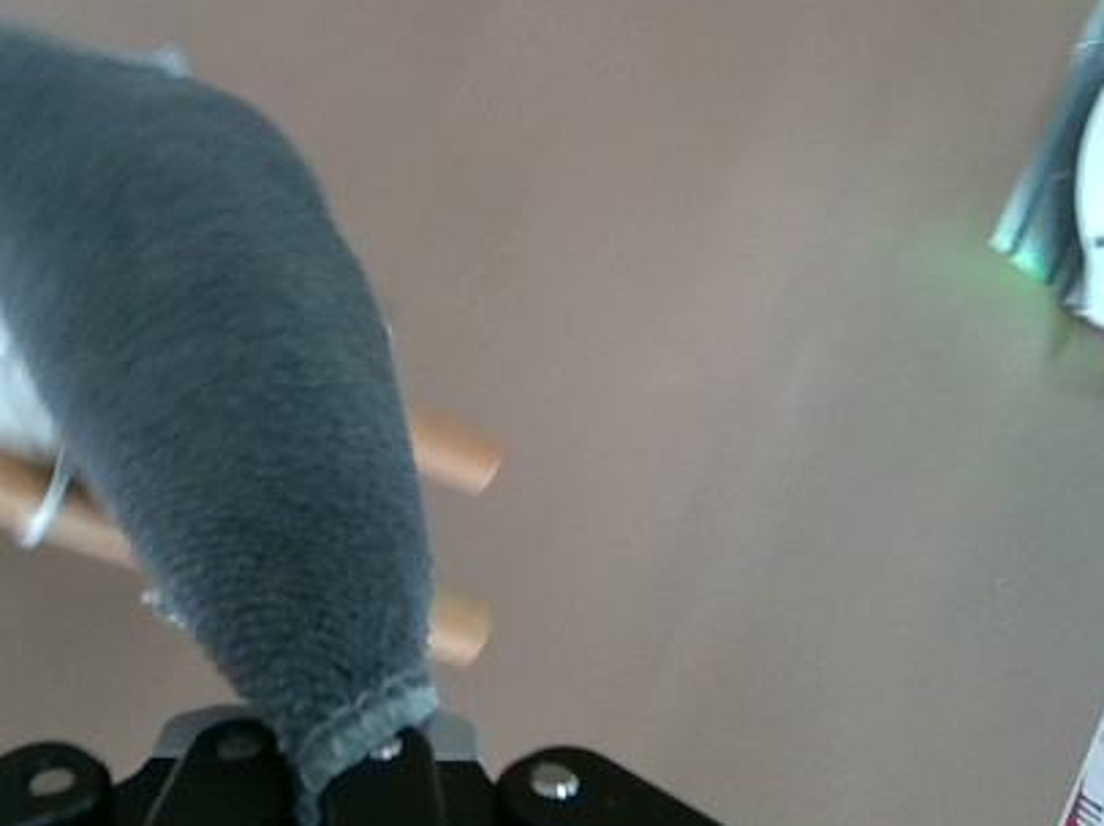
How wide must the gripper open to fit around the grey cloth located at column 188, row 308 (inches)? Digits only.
1.9
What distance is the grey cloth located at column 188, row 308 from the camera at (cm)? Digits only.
14.5
